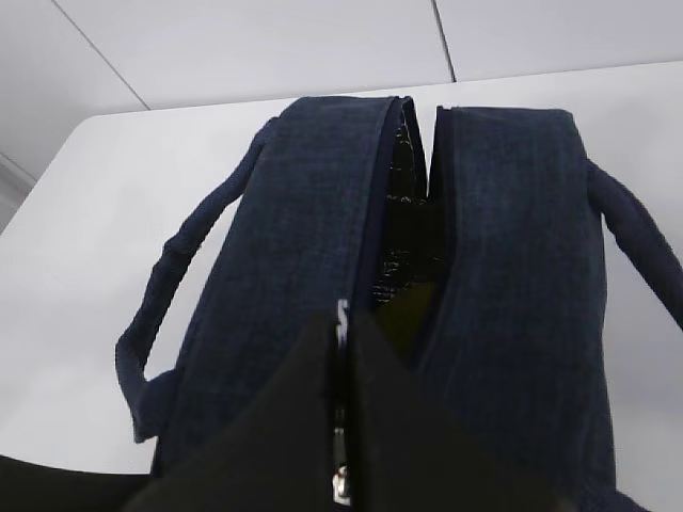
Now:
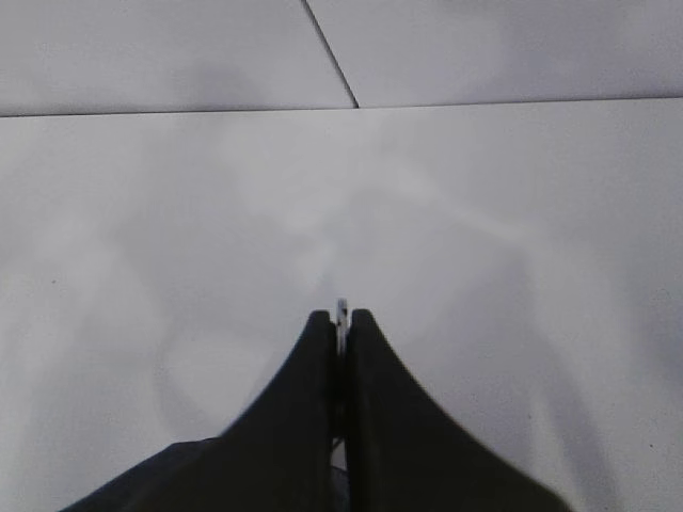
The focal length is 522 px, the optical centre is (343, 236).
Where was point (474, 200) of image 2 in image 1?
hidden
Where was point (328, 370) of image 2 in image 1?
on the gripper
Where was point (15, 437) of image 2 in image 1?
[184, 310]
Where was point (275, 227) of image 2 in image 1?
hidden
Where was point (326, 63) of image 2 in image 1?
[431, 40]
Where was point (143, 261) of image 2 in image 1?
hidden
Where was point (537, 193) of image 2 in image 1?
[589, 121]
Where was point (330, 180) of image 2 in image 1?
[428, 128]
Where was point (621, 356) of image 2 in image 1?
[655, 214]
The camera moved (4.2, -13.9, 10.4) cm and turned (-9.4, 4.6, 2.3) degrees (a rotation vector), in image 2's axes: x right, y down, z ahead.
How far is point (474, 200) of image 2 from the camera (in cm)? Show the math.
In image 1: hidden, so can't triangulate
Depth ≈ 31.0 cm
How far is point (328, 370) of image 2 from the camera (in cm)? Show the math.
In image 1: it moves with the camera, so can't triangulate
Depth ≈ 9.0 cm
